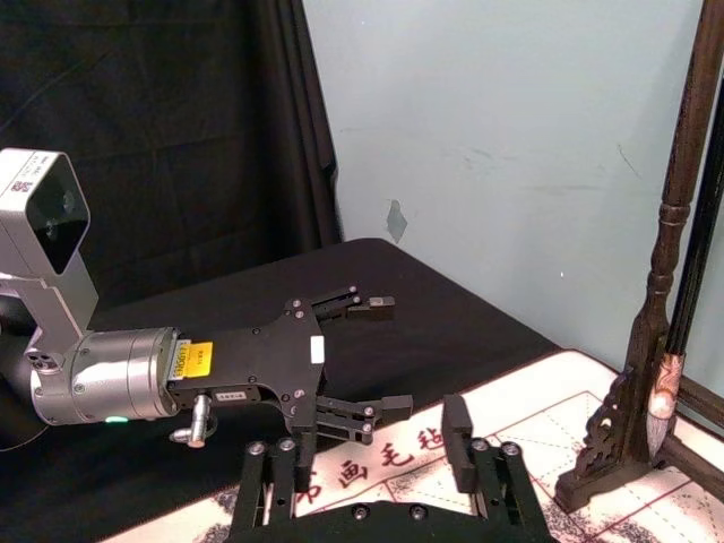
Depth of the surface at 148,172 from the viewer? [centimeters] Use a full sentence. The range from the camera to the surface at 148,172 is 80.3cm.
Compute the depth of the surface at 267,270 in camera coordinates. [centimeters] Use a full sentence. The camera is separated from the surface at 267,270 by 71.6cm.
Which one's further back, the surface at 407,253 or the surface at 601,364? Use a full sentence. Of the surface at 407,253 and the surface at 601,364, the one sitting further away is the surface at 407,253.
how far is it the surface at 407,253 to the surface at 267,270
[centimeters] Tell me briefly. Straight-line distance, the surface at 407,253 to the surface at 267,270: 22.7cm.
